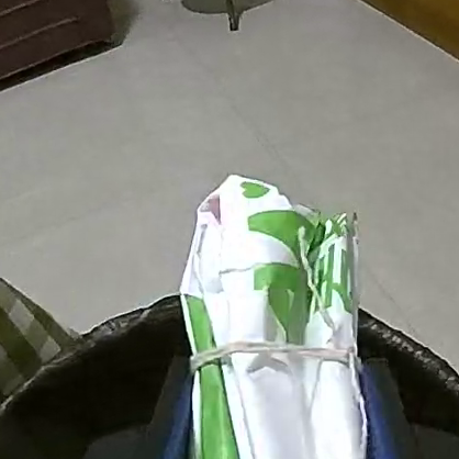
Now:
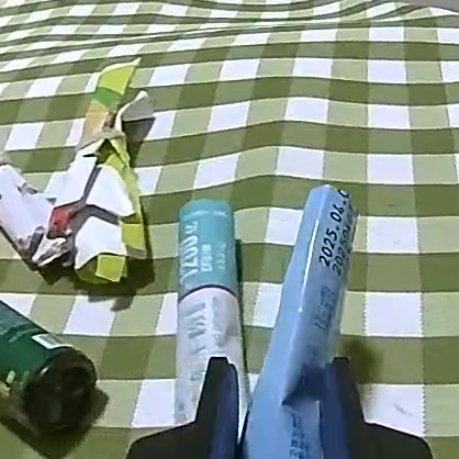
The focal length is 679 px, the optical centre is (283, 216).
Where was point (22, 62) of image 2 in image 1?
out of view
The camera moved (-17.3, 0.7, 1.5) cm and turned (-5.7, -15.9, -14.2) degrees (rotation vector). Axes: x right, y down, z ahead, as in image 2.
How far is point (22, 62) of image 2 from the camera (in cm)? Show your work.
Same point in image 1: out of view, so can't triangulate
Depth by eye ≈ 30.4 cm
